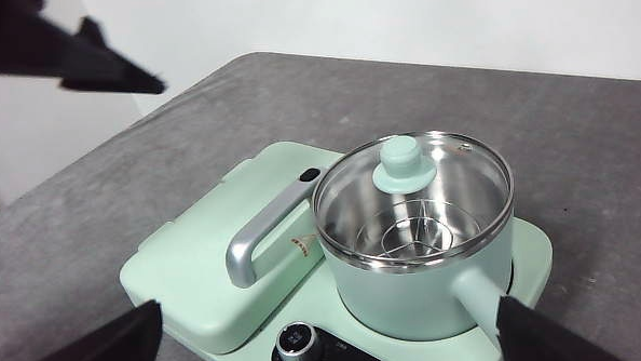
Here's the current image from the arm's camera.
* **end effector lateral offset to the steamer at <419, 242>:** 73 mm to the right
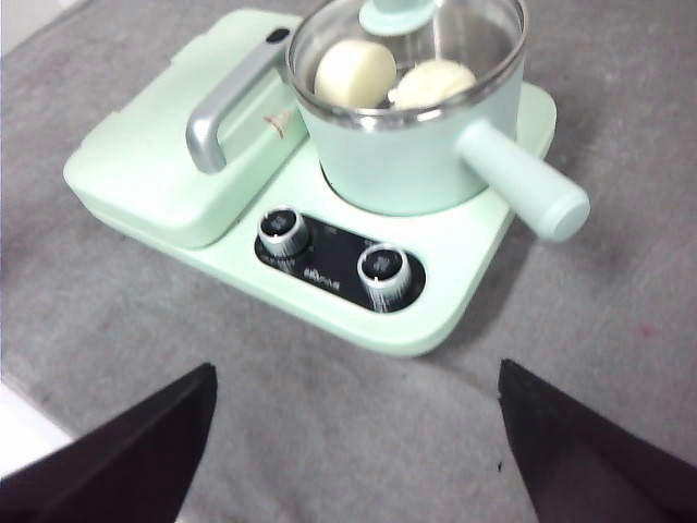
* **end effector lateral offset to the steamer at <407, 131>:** 29 mm to the right
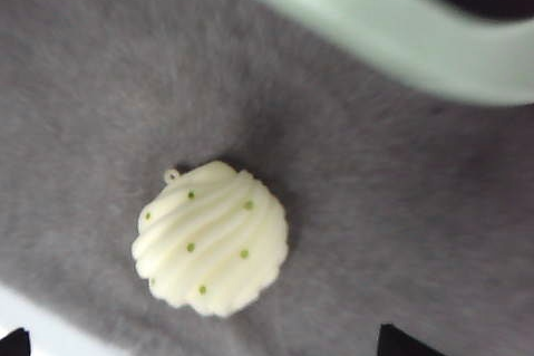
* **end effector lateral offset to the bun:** 2 mm to the right
